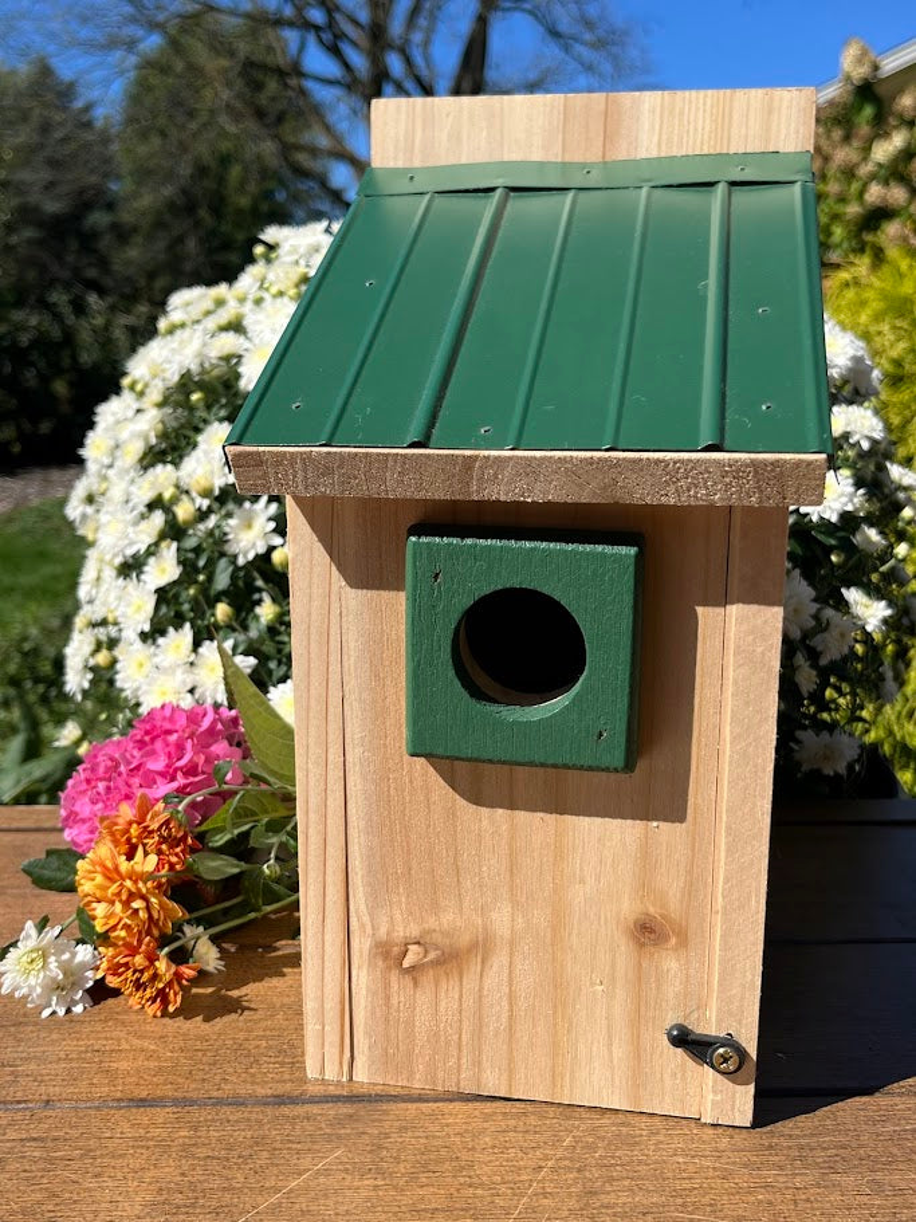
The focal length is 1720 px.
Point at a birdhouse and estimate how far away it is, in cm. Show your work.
Location: (550, 589)
Opposite edges: (518, 1096), (574, 98)
Size in pixels = √((574 - 518)² + (1096 - 98)²) = 1000 px
Actual size ≈ 30.7 cm
Depth = focal length × actual size / size in pixels = 1720 × 30.7 / 1000 = 52.8 cm
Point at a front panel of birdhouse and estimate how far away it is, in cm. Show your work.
Location: (510, 848)
Opposite edges: (499, 510), (521, 1095)
Size in pixels = √((521 - 499)² + (1095 - 510)²) = 585 px
Actual size ≈ 18.3 cm
Depth = focal length × actual size / size in pixels = 1720 × 18.3 / 585 = 53.8 cm
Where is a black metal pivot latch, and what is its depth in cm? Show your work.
Location: (708, 1048)
Opposite edges: (667, 1030), (743, 1063)
Size in pixels = √((743 - 667)² + (1063 - 1030)²) = 83 px
Actual size ≈ 2.6 cm
Depth = focal length × actual size / size in pixels = 1720 × 2.6 / 83 = 53.9 cm
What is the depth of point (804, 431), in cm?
46.5
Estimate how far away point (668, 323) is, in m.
0.502
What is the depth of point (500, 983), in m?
0.549
